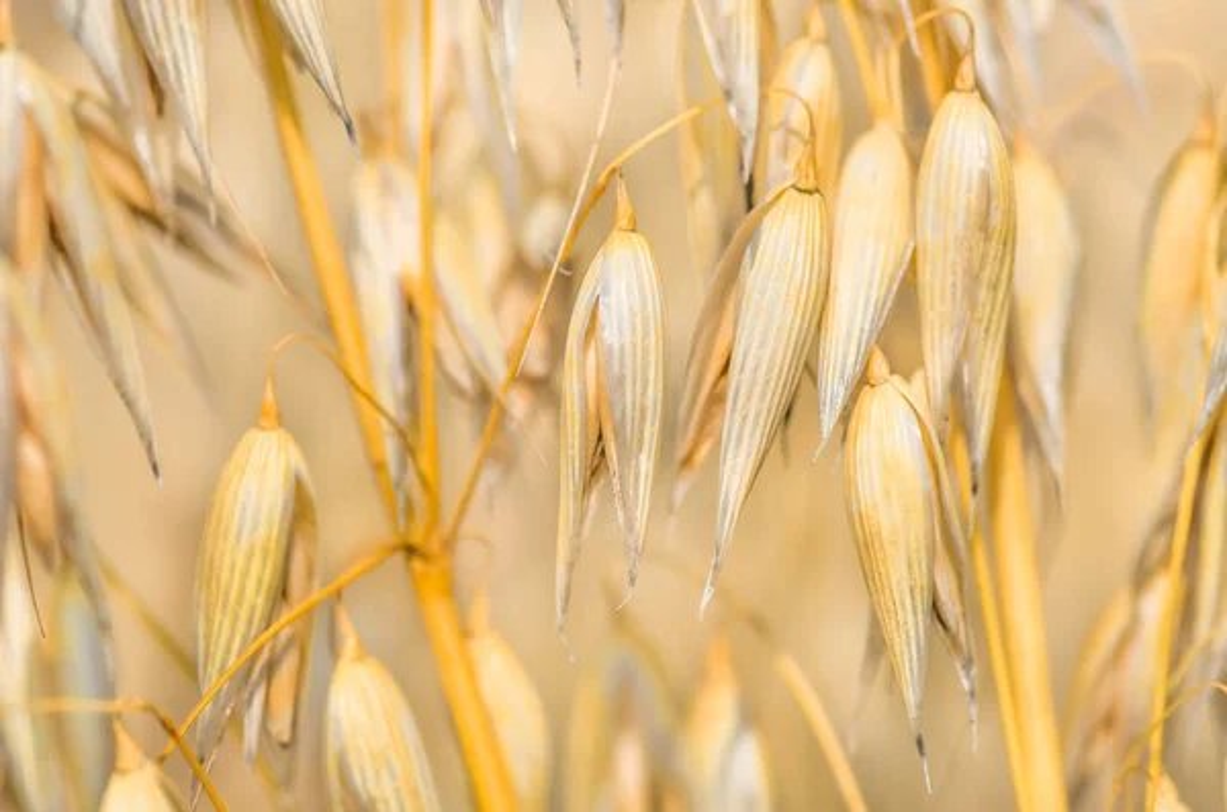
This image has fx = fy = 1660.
**In this picture, how far from the camera is the spot at (859, 230)? No need to be exact.**
About 95 mm

**depth of the yellow stem located at (281, 626)
No need to be exact.**
About 94 mm

**Please tell me the depth of the overlapping grain husk located at (256, 585) as seen from the camera. No need to be exact.**
About 98 mm

**quick q: the ripe oat ear located at (91, 252) under 70 mm from the cam? True or false?**
False

**Give me the range from the camera to the spot at (31, 436). No need to be exact.**
About 99 mm

**Quick one: depth of the spot at (958, 281)? No need to be exact.**
About 93 mm

